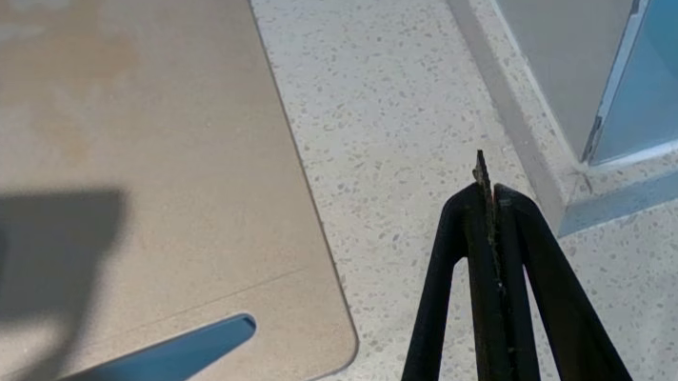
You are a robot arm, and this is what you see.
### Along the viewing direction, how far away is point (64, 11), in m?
around 0.480 meters

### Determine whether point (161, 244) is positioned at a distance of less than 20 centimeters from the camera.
no

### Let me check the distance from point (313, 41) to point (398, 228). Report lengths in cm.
around 15.7 centimeters

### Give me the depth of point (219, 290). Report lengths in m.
around 0.357 meters

